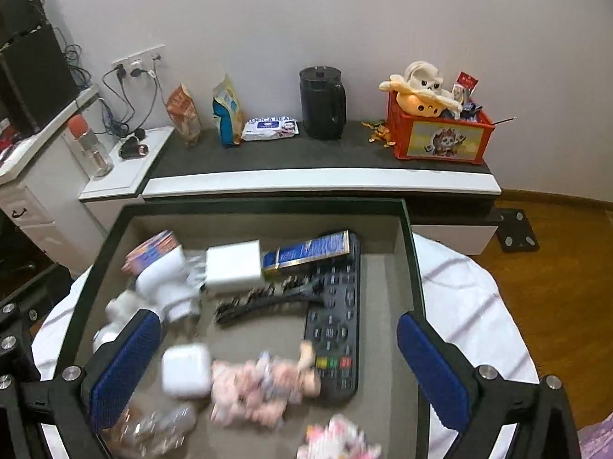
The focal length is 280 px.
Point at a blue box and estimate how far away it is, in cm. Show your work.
Pixel: (308, 251)
Edges: (262, 263), (350, 241)
Apparent size = √((350 − 262)² + (263 − 241)²) = 91 px
Actual size ≈ 7.9 cm
Depth = focal length × actual size ÷ apparent size = 280 × 7.9 ÷ 91 = 24.3 cm
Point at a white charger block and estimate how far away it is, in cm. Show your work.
Pixel: (232, 268)
Edges: (205, 272), (261, 264)
Apparent size = √((261 − 205)² + (272 − 264)²) = 57 px
Actual size ≈ 5.1 cm
Depth = focal length × actual size ÷ apparent size = 280 × 5.1 ÷ 57 = 25.1 cm
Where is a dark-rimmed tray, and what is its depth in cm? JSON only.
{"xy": [409, 240], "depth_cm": 20.5}
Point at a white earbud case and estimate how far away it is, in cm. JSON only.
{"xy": [186, 371], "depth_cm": 19.3}
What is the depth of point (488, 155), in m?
0.975
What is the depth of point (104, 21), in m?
0.679
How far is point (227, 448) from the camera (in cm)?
16.8
